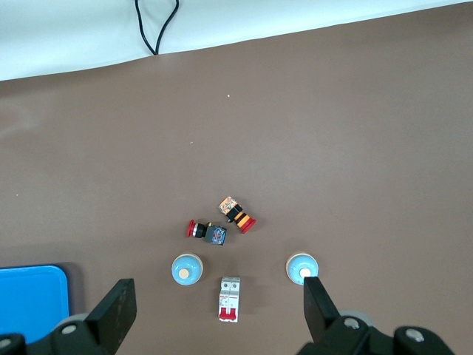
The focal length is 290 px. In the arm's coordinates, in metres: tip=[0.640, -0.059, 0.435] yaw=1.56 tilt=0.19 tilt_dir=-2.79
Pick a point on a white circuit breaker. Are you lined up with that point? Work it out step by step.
White circuit breaker: at (230, 284)
Where the gripper would land: (245, 221)
Offset right in the picture ≈ -0.030 m
Offset up in the picture ≈ -0.121 m
Picture right, in the arm's axes = (cos(yaw), sin(yaw)) = (cos(1.56), sin(1.56)) = (0.011, 1.000)
Picture up, in the arm's axes = (-sin(yaw), cos(yaw)) = (-1.000, 0.011)
Move = offset right × picture right + offset up × picture up = -0.030 × (0.011, 1.000) + (-0.121) × (-1.000, 0.011) = (0.121, -0.031) m
New position = tip + move = (0.640, -0.059) + (0.121, -0.031) = (0.761, -0.090) m
Distance to move = √(0.121² + (-0.031)²) = 0.125 m
Lined up (within 0.02 m)? 0.125 ≥ 0.02, so no
